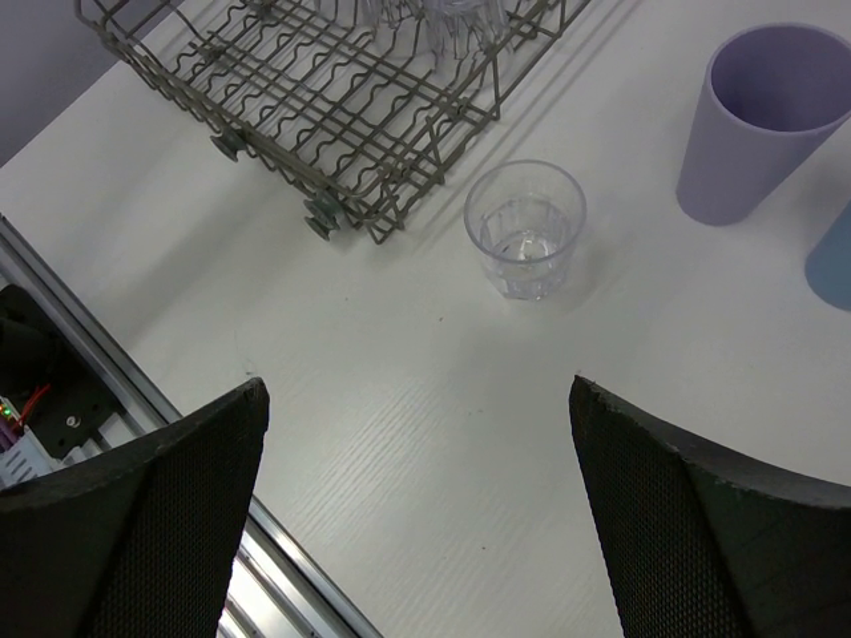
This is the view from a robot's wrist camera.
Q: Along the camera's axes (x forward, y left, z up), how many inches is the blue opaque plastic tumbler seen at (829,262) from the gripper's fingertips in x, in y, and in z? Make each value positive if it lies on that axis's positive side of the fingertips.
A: (8.2, -11.2, 2.4)
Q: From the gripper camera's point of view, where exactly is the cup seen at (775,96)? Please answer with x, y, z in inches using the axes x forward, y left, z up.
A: (14.0, -9.6, 6.1)
